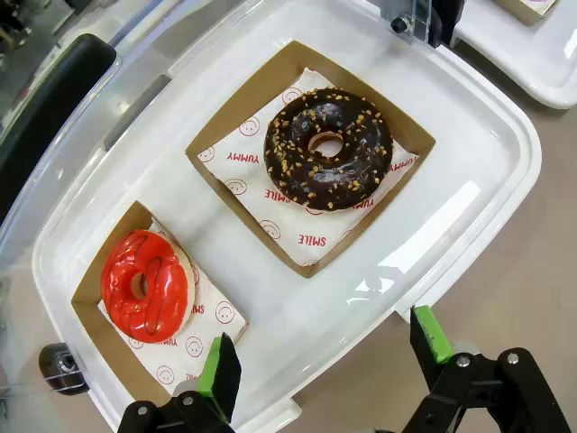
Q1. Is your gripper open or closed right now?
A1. It is open.

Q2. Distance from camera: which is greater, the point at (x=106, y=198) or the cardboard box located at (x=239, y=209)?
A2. point at (x=106, y=198)

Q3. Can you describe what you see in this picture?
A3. Two glazed donuts, one red and one chocolate with nut pieces, sit in paper-lined cardboard boxes on a white tray, with your green-tipped gripper fingers at the bottom edge.

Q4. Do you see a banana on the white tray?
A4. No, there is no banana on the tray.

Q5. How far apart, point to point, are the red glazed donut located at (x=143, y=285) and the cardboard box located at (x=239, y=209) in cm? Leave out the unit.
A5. 10.2

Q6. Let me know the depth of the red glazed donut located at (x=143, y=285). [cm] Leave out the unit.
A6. 24.9

